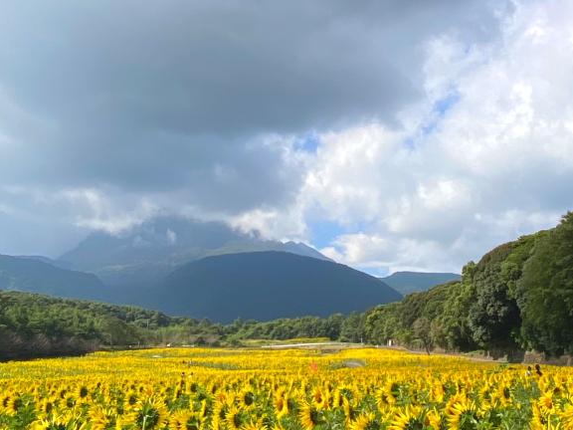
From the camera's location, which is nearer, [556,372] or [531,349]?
[556,372]

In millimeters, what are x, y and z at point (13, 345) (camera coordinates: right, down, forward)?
(-33713, 16103, 74146)

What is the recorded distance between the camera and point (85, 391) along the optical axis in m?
11.2

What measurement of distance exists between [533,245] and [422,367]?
49.2 meters

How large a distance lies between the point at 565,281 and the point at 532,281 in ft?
15.1

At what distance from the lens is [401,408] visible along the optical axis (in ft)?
22.1

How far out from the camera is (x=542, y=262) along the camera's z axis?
55.1 meters

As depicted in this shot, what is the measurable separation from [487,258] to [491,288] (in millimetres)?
10148

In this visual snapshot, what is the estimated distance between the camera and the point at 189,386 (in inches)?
461

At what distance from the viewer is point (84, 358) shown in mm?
51504

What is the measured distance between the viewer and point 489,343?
72583 millimetres

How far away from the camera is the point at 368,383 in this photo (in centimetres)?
1367

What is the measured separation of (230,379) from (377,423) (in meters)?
10.9

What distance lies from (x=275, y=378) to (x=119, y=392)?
217 inches

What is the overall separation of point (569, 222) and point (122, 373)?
47.2m

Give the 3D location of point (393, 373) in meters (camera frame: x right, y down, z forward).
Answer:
(3.15, 4.55, 16.58)

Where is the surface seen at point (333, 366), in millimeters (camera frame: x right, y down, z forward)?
(2381, 7247, 27802)

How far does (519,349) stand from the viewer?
6751 cm

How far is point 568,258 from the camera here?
53139 mm
